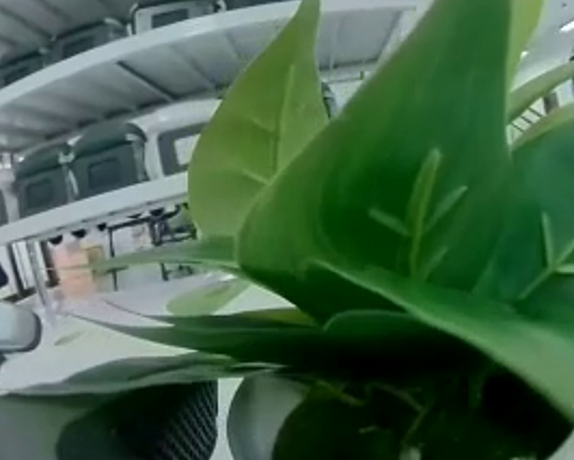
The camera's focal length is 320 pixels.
measured depth of point (175, 93) (inches) = 56.1
point (178, 3) z distance from camera (inches) = 39.1
point (348, 5) distance from lens (inches) = 32.8
point (128, 83) z-depth (inches) = 47.1
point (244, 59) to point (128, 83) dist (inches) = 17.7
camera-to-point (132, 152) distance (inches) = 43.2
depth reading for point (244, 59) (inches) = 46.3
